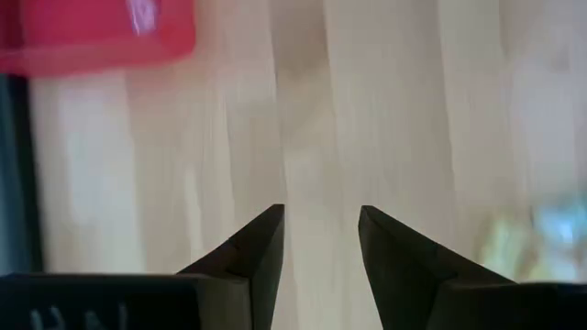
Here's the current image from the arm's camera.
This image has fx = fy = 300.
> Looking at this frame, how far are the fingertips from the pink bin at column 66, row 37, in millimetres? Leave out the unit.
324
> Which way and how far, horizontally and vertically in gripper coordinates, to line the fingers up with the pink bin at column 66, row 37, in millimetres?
left: 233, up: 77
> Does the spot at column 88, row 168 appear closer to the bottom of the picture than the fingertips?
no
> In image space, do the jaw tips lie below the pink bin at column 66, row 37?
yes
